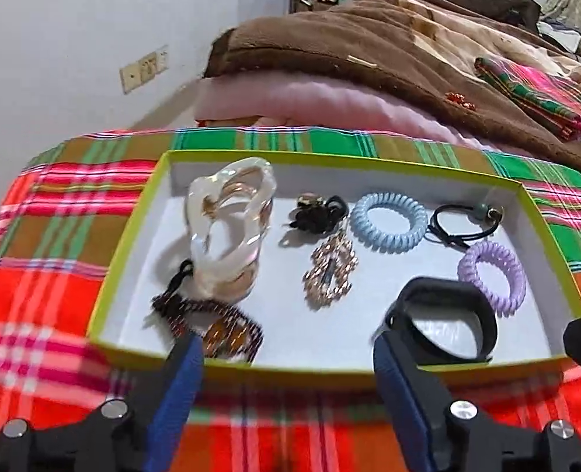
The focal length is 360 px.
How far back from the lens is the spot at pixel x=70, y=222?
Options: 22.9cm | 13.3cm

22.9cm

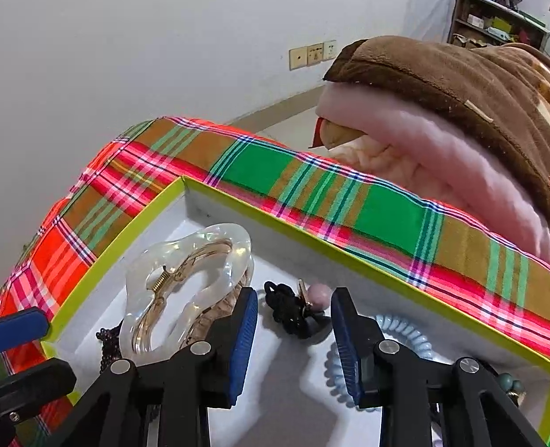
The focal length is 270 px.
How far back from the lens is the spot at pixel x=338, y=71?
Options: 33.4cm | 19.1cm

33.4cm

